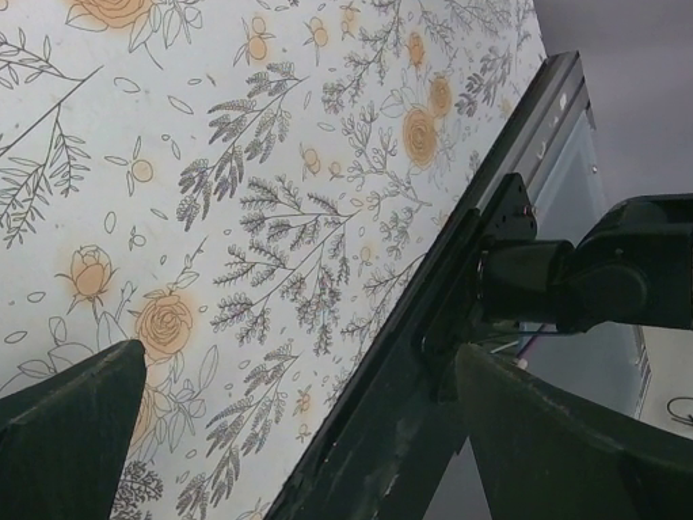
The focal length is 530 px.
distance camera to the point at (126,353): 0.131 metres
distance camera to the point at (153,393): 0.216 metres
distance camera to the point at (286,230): 0.274 metres
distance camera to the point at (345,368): 0.310 metres
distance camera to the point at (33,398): 0.093 metres
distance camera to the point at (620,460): 0.074 metres
